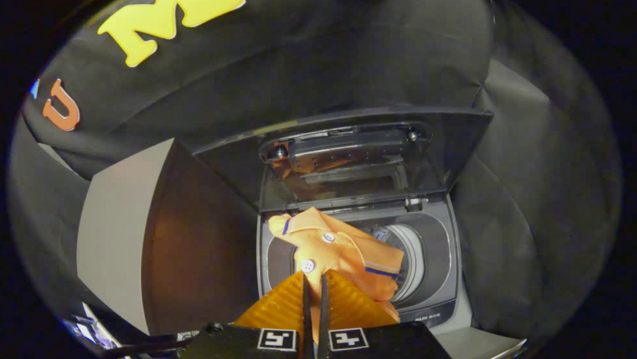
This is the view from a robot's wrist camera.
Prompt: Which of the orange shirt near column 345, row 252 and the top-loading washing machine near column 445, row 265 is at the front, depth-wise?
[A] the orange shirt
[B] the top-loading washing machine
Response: A

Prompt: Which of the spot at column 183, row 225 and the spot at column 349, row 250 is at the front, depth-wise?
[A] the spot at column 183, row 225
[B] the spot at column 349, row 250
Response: B

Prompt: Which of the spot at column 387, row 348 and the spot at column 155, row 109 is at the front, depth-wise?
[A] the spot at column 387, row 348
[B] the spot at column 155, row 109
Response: A

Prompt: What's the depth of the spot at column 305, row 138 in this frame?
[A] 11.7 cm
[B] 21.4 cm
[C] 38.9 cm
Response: B

